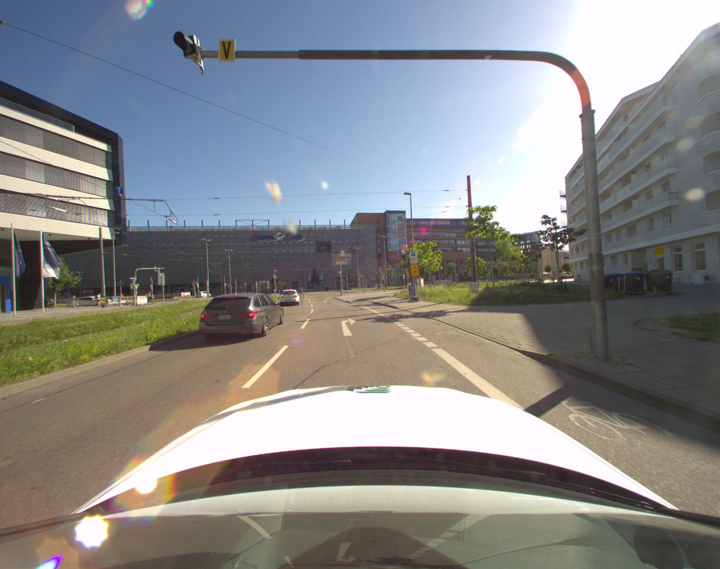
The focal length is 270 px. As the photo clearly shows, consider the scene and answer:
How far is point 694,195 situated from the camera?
21.5 meters

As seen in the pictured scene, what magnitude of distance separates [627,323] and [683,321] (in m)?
1.20

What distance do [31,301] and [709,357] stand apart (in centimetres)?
5358

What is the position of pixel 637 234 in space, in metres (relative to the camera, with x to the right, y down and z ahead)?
(30.29, -5.31, 29.89)

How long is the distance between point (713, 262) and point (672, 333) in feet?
82.2

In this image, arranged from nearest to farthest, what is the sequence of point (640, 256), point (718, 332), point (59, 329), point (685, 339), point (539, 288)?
point (685, 339) → point (718, 332) → point (59, 329) → point (539, 288) → point (640, 256)

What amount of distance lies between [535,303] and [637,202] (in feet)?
90.0

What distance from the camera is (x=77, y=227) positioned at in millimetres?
30924

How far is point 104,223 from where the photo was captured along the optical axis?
33.3 m

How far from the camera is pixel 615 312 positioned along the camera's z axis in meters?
9.13

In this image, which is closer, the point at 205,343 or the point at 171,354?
the point at 171,354

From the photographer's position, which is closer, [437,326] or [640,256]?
[437,326]

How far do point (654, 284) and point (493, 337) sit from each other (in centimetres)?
1508

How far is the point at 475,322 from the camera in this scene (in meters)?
9.43

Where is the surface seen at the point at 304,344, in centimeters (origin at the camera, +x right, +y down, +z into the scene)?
(-162, 162, 717)

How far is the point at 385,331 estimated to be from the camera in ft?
28.6

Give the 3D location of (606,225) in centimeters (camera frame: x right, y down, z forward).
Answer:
(3274, -772, 3652)

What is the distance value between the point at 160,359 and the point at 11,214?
124 feet

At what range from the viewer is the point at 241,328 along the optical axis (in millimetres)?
7441

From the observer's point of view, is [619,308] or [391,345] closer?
[391,345]

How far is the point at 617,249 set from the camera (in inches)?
1385

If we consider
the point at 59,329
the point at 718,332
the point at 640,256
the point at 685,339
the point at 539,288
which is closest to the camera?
the point at 685,339

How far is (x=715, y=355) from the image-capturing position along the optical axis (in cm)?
429
